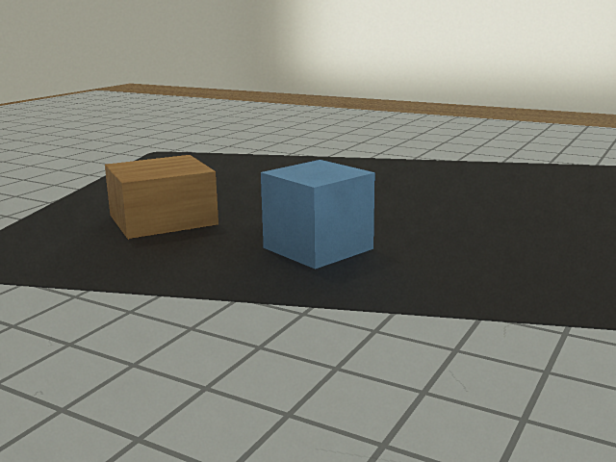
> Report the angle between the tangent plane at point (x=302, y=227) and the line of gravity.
0°.
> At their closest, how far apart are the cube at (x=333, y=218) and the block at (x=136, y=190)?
5.5 centimetres.
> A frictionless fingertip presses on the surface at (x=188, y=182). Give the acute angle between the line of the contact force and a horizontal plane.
0°.
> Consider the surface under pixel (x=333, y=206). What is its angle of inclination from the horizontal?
90°.
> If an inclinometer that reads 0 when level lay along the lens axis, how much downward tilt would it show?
19°.
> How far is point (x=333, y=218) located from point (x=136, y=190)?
12.9 centimetres.
